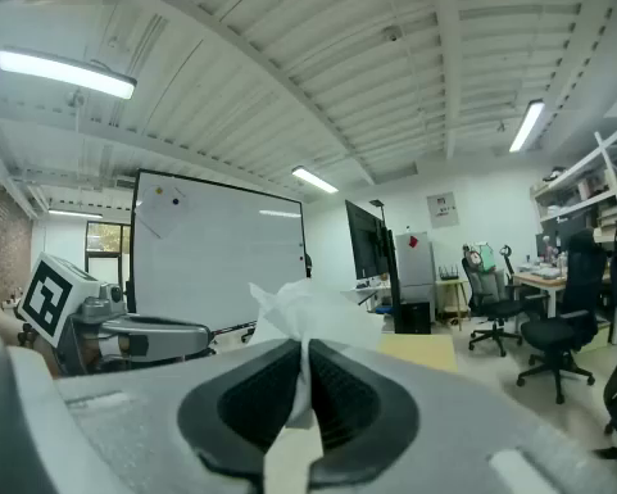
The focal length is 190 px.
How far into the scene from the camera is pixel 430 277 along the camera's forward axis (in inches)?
107.63

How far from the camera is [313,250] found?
4.390 meters

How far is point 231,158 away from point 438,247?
3646 millimetres

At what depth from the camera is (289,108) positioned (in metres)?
1.881

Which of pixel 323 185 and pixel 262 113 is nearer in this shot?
pixel 262 113

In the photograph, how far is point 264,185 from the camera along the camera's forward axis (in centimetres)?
348.4

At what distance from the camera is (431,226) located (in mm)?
3009

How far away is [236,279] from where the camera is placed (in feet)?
3.658

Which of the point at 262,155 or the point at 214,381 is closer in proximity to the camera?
the point at 214,381

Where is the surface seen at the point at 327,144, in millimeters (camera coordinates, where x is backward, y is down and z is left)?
(-2647, -1516, -287)

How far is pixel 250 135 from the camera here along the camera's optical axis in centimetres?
225.7

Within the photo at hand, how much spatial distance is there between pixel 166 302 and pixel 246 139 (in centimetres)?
228.5

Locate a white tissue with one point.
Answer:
[307, 298]

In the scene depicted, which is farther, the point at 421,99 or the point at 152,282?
the point at 421,99

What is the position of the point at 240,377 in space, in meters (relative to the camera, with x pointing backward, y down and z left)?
(-0.069, 0.054, 0.028)

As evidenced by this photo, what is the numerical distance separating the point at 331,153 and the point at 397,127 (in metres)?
1.062

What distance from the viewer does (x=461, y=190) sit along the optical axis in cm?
273.2

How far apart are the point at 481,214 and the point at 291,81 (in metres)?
3.352
